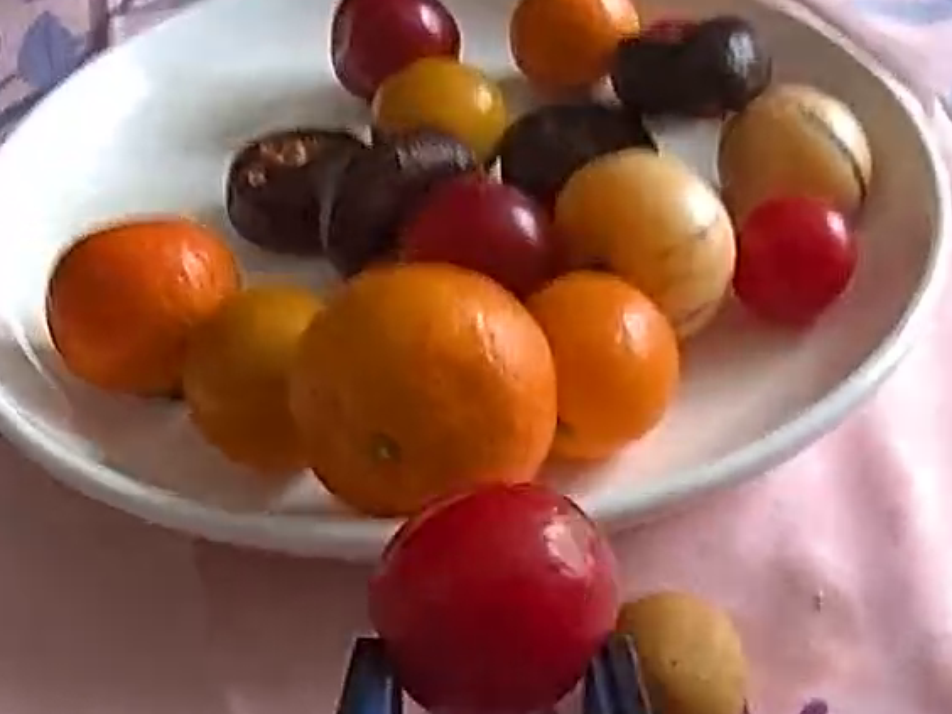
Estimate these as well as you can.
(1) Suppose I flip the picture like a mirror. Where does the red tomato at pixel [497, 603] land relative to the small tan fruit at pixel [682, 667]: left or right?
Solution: Right
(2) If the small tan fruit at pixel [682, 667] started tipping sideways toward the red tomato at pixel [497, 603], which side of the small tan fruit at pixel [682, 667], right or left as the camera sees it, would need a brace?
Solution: Left
